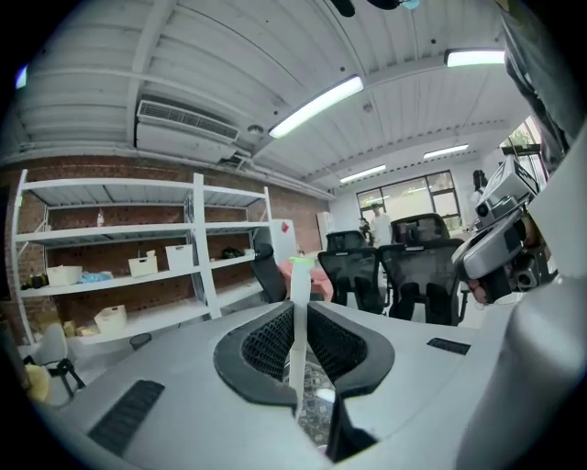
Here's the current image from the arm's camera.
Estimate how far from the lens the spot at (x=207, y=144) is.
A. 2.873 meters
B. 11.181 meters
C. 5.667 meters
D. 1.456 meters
D
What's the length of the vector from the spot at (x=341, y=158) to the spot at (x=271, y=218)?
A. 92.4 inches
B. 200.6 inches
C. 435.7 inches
A
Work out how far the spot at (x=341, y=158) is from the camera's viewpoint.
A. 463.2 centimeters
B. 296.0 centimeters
B
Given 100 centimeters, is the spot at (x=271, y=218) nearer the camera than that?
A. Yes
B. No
B
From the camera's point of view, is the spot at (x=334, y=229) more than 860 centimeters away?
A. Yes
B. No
B
